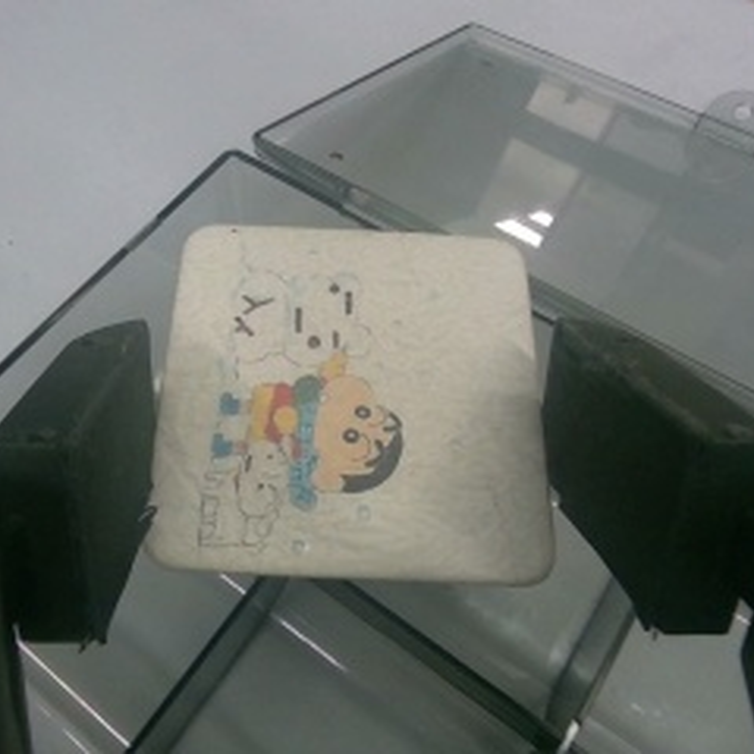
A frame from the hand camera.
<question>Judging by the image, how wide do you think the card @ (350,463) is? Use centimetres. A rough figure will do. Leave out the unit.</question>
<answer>5</answer>
